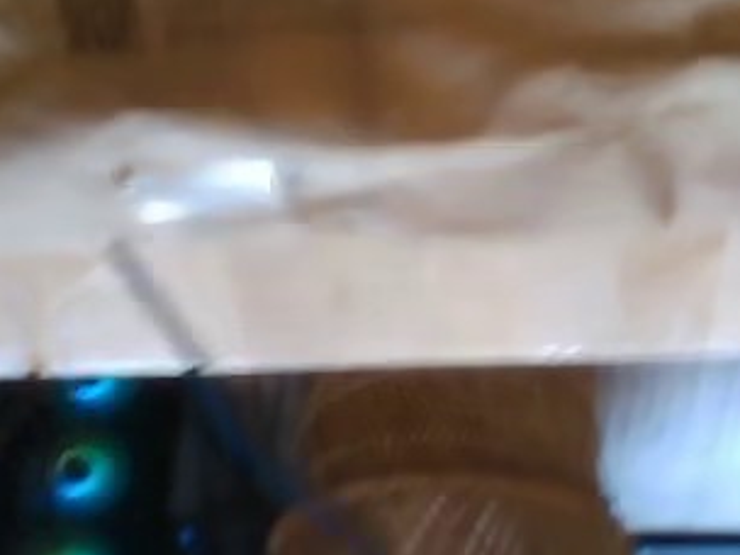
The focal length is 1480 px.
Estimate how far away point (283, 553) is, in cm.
166.6
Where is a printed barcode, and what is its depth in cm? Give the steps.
Pixel: (98, 10)
Edge pixels: (59, 18), (136, 12)
Size in pixels = sqrt((136 - 59)^2 + (18 - 12)^2) = 77 px
True size: about 2.3 cm
Distance = focal length * true size / size in pixels = 1480 * 2.3 / 77 = 44.2 cm
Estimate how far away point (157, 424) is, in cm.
188.5
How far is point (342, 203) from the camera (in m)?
0.486
